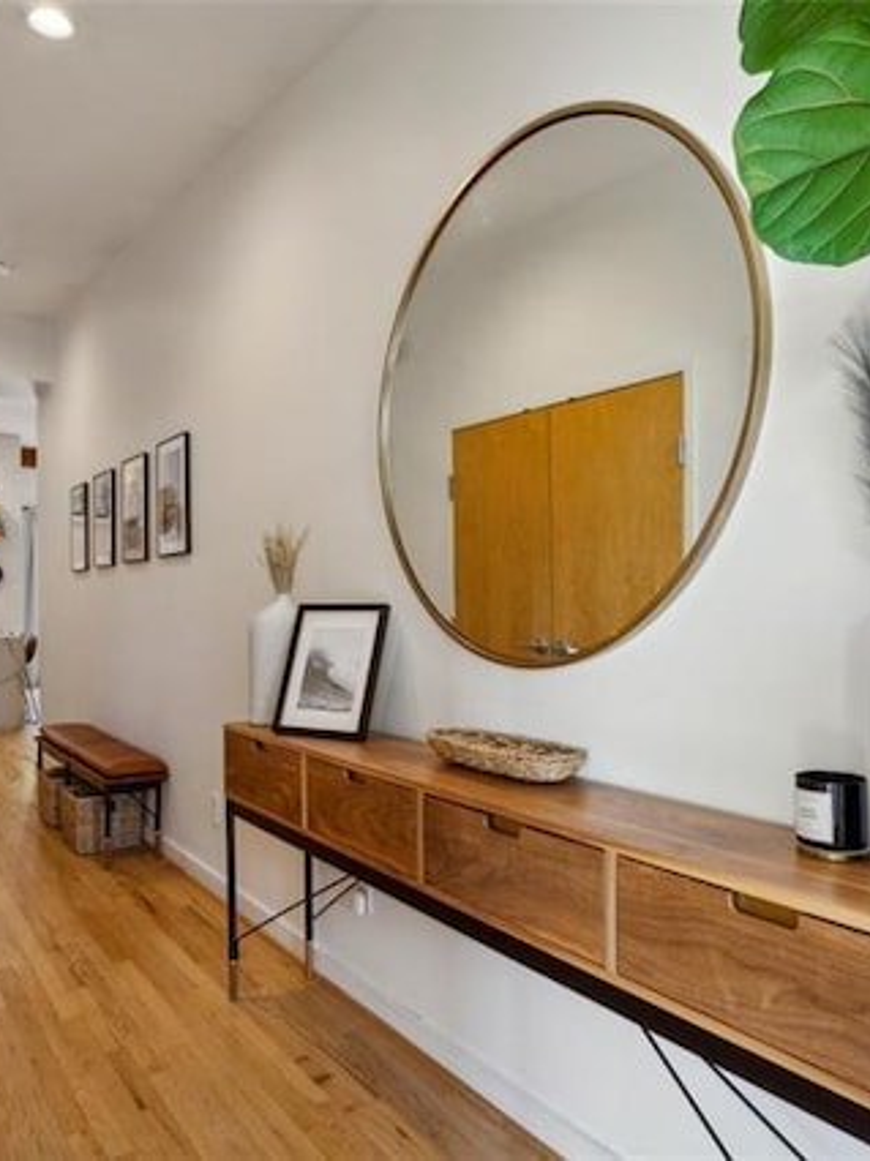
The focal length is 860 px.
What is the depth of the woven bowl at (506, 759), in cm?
183.6
